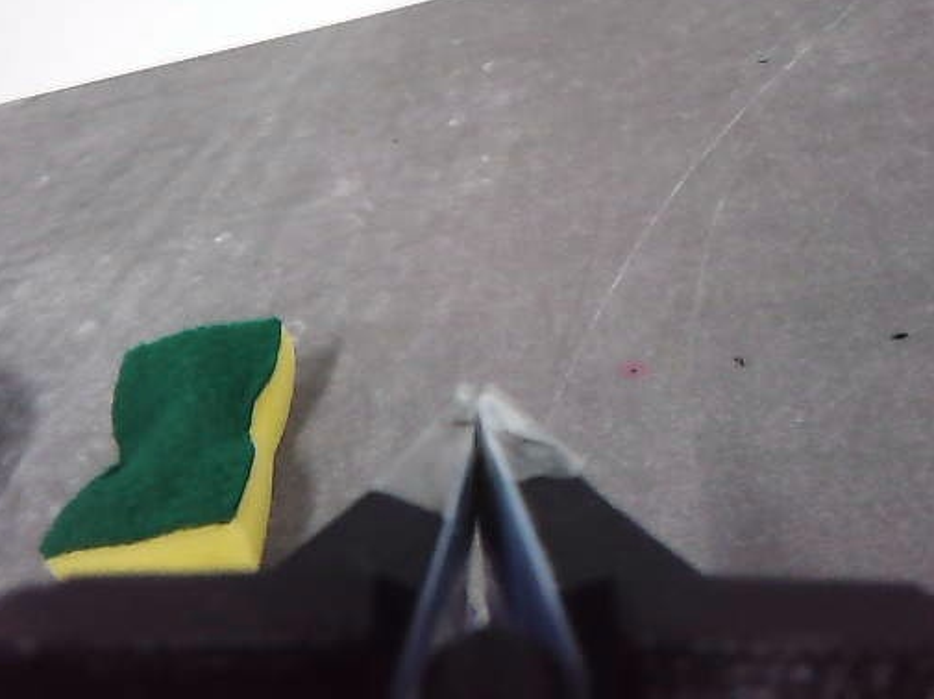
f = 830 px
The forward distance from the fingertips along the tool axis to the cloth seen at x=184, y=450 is 12.4 centimetres.
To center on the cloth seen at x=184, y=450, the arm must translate left.
